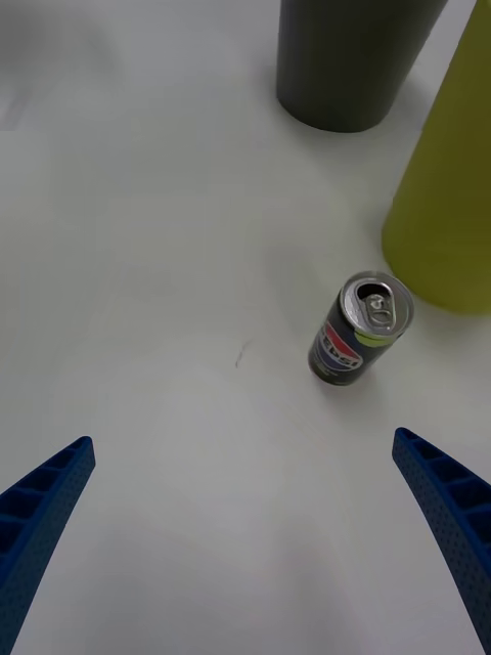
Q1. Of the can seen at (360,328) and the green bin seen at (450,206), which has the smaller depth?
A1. can

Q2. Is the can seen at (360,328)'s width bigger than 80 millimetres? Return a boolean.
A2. false

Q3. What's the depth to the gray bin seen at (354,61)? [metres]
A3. 0.425

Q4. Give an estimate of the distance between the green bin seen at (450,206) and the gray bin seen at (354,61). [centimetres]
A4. 22.6

